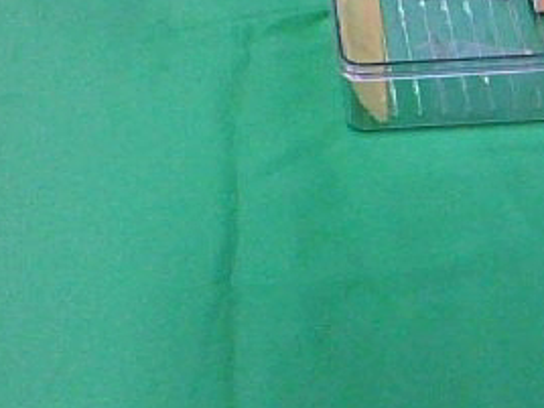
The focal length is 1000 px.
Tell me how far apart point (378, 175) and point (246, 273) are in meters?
0.072

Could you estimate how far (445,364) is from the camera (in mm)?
384

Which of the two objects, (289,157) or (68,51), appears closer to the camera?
(289,157)

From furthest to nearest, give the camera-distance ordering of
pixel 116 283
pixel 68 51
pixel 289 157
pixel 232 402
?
pixel 68 51 > pixel 289 157 > pixel 116 283 > pixel 232 402

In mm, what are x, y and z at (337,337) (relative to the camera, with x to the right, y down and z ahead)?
(25, 50, 390)

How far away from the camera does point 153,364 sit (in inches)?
15.24

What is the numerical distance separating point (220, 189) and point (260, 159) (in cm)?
2.3

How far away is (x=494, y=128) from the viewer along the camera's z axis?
44.3cm

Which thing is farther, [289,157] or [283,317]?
[289,157]

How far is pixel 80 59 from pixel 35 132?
0.045 metres

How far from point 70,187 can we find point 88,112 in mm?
41

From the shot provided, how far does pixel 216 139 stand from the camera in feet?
1.454

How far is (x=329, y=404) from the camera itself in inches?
14.84

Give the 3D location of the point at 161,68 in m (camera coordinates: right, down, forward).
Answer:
(-0.052, -0.064, 0.467)

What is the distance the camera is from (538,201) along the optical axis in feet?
1.381

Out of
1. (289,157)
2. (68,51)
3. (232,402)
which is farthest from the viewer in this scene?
(68,51)

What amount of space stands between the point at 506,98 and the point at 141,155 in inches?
6.37

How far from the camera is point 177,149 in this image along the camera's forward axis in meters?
0.441

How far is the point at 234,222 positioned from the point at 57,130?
0.307 feet

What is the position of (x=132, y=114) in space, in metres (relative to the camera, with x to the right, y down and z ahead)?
(-0.063, -0.040, 0.452)

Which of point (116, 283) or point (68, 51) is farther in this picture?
point (68, 51)

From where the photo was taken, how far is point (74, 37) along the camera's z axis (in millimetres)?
479

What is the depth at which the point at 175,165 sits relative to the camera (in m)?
0.436
